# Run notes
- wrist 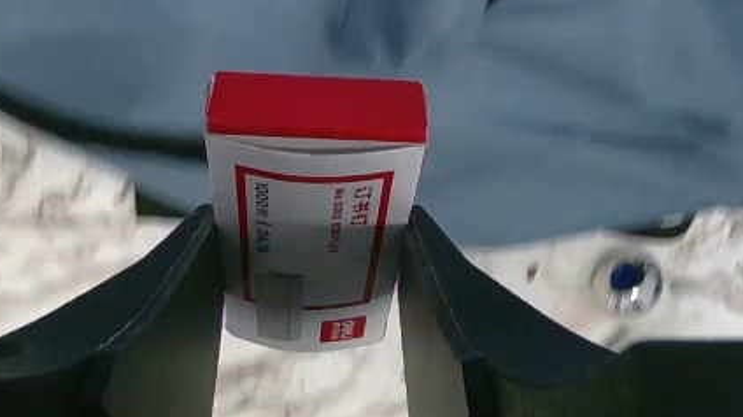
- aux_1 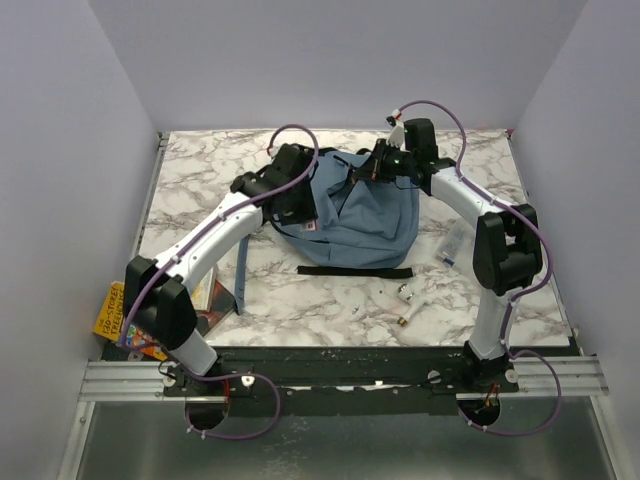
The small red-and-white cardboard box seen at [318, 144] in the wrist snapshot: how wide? 0.035 m
